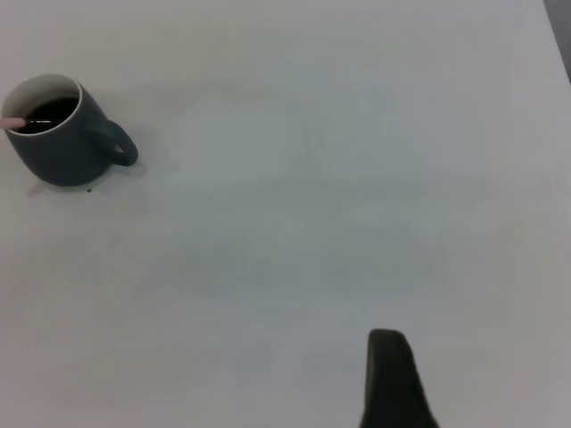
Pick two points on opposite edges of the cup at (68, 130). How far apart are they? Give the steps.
True size ~ 9.3 cm
Edges: (28, 168), (97, 104)
Size in the image = sqrt((97 - 28)**2 + (168 - 104)**2) = 94 px
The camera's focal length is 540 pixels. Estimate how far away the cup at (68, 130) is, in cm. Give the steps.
Distance = focal length * true size / size in the image = 540 * 9.3 / 94 = 53.4 cm
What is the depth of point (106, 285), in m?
0.506
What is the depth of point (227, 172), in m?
0.562
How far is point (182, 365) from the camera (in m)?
0.468
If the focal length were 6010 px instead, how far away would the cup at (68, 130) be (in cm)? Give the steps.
Distance = focal length * true size / size in the image = 6010 * 9.3 / 94 = 594.6 cm
